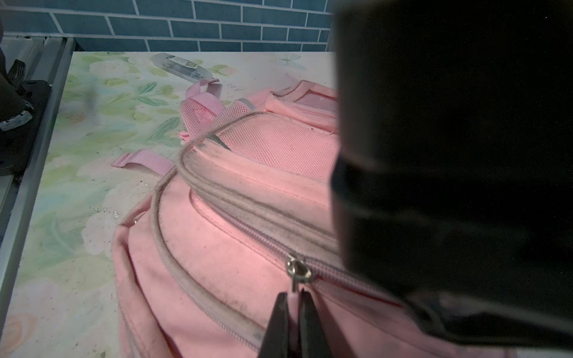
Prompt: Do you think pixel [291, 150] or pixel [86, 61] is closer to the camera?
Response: The nearer one is pixel [291, 150].

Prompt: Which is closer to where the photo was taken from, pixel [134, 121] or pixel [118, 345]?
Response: Closer: pixel [118, 345]

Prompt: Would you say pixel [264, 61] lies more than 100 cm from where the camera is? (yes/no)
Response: No

